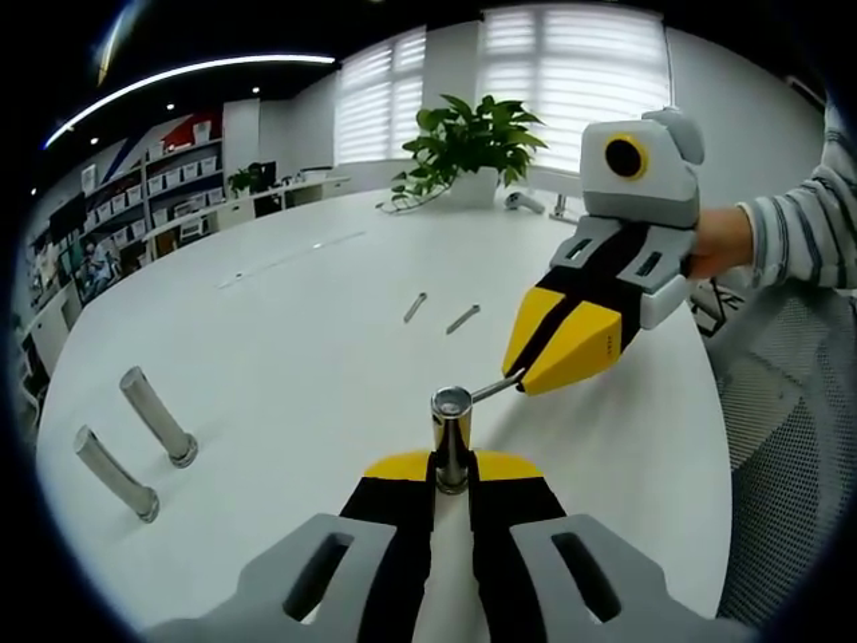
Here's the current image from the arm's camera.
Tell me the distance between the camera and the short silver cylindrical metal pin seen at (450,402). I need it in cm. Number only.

9.3

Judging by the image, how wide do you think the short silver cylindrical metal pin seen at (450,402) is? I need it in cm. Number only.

1.2

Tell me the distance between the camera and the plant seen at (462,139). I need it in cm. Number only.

64.4

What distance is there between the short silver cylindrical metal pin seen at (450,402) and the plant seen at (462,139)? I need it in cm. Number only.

76.6

